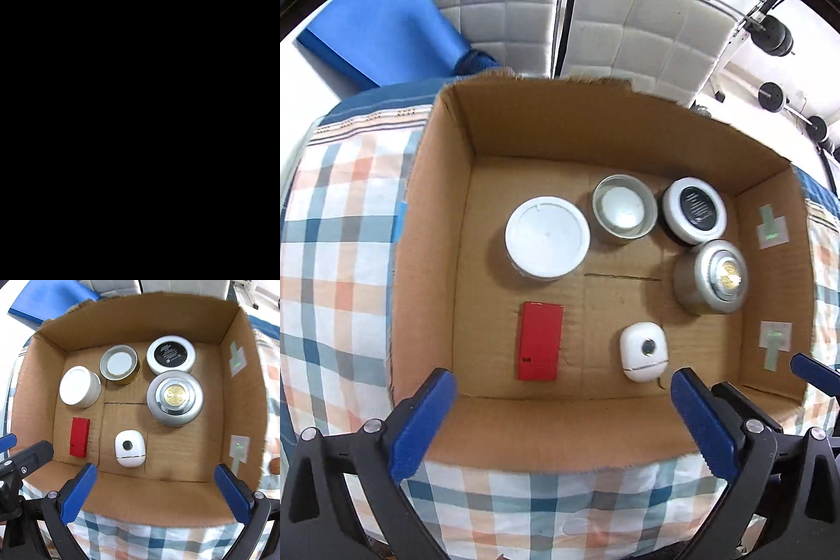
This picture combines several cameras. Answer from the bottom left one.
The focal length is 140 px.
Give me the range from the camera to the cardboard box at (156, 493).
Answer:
That's 6.4 inches.
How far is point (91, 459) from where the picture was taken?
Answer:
It's about 9.3 inches away.
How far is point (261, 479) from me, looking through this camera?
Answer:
3.3 inches or so.
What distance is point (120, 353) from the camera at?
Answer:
I'd say 8.5 inches.
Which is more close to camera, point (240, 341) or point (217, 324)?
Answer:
Point (240, 341), I think.
